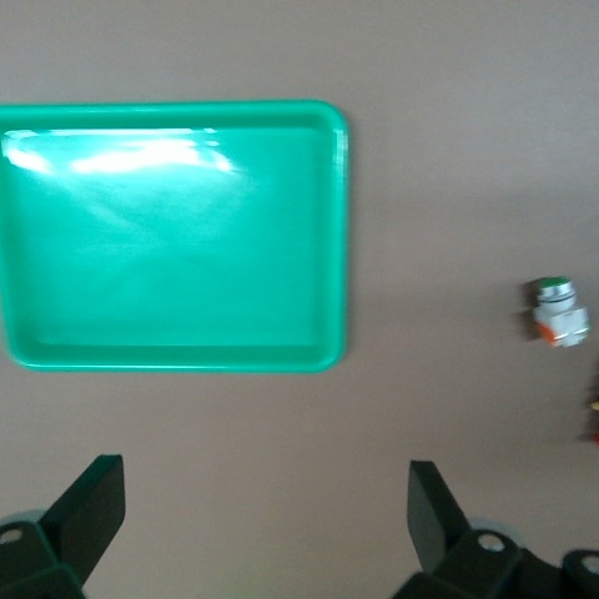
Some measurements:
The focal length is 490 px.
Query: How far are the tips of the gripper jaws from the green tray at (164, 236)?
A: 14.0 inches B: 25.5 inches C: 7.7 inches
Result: A: 14.0 inches
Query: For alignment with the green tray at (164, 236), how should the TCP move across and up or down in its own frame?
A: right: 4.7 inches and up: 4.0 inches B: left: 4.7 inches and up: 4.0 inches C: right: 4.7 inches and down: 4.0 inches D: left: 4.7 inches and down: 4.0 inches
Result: B: left: 4.7 inches and up: 4.0 inches
